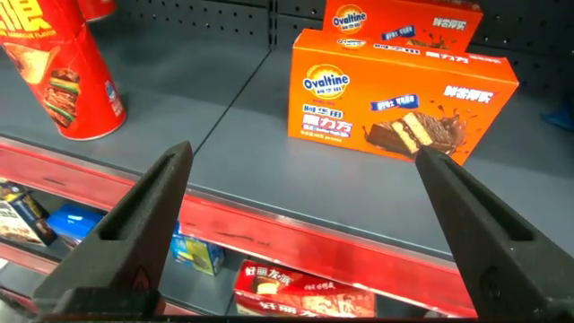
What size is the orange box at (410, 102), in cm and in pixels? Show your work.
True span ≈ 17.3 cm
Endpoints: (290, 84), (496, 115)
Span in the image = √((496 − 290)² + (115 − 84)²) = 208 px
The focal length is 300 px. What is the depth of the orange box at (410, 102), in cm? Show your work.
Depth = focal length × true span ÷ span in the image = 300 × 17.3 ÷ 208 = 25.0 cm
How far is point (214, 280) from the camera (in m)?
0.61
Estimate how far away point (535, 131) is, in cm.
34.8
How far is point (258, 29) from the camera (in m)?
0.44
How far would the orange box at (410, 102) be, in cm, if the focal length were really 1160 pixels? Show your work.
Depth = focal length × true span ÷ span in the image = 1160 × 17.3 ÷ 208 = 96.5 cm
